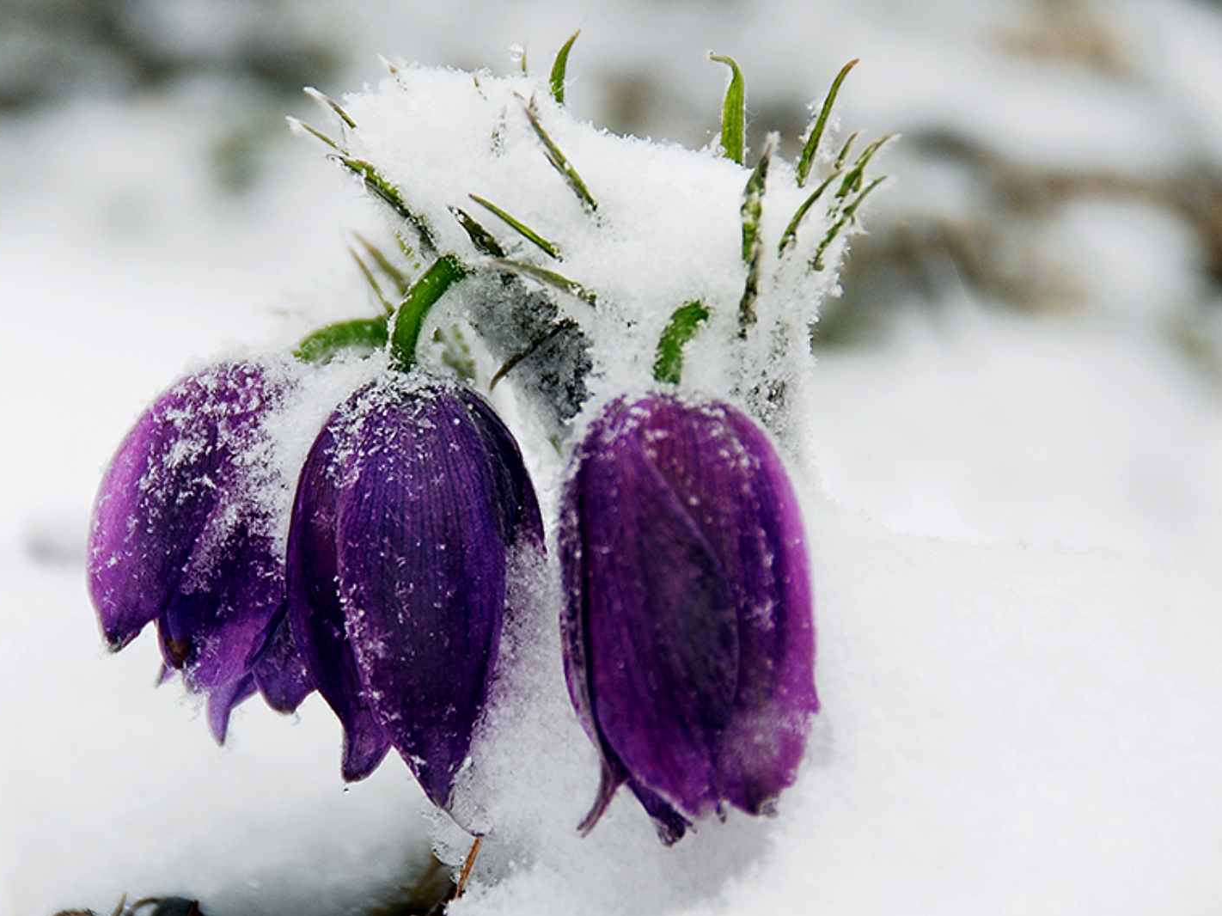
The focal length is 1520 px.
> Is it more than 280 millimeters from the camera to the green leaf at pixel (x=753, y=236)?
no
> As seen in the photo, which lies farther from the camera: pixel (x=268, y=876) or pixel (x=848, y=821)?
pixel (x=268, y=876)
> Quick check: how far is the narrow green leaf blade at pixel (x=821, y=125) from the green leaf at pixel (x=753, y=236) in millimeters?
18
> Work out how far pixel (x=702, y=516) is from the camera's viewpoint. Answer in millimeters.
110
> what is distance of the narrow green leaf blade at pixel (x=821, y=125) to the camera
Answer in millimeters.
128
